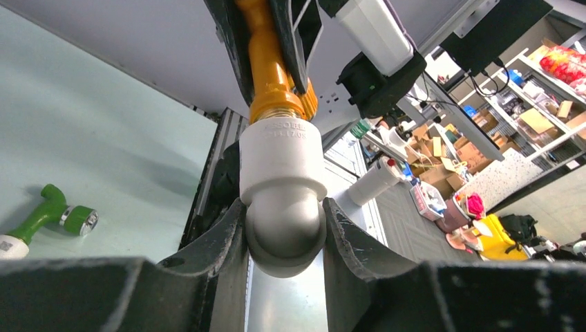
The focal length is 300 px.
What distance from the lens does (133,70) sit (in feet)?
2.459

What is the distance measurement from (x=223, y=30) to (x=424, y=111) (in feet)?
2.803

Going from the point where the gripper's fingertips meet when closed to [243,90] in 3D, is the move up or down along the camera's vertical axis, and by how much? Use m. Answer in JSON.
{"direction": "up", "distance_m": 0.060}

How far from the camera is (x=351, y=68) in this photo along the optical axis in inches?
19.52

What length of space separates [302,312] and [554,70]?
14.916 feet

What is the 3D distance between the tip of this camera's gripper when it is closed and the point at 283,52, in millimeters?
80

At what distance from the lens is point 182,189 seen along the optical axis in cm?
57.6

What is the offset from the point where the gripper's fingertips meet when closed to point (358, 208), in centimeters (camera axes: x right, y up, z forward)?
(20.6, -11.5, 79.7)

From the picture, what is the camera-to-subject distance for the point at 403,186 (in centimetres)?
364.5

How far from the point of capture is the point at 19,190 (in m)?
0.406

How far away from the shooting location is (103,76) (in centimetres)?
62.7

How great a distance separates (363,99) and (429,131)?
430.0cm

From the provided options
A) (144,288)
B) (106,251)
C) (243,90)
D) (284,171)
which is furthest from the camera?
(106,251)

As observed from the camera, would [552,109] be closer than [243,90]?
No

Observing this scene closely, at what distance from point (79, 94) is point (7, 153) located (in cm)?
18.2

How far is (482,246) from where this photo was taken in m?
3.501

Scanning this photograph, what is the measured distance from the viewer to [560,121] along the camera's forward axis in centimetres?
336.6

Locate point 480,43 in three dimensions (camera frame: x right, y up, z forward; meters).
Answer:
(0.465, 0.309, 0.737)

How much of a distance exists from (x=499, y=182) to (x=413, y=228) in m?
1.437

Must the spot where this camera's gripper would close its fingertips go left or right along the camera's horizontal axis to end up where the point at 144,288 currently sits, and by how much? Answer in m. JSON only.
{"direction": "left", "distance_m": 0.018}

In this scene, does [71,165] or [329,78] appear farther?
[329,78]

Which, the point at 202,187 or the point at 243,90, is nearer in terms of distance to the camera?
the point at 243,90

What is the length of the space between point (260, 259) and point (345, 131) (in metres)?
0.784

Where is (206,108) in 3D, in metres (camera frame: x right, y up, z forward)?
(-0.250, 0.165, 0.834)

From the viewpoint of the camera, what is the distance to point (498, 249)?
11.343 ft

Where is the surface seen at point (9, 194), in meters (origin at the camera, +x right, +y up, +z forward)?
(-0.386, -0.037, 0.398)

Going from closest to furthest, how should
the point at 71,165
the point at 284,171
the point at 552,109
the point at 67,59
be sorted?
the point at 284,171 < the point at 71,165 < the point at 67,59 < the point at 552,109
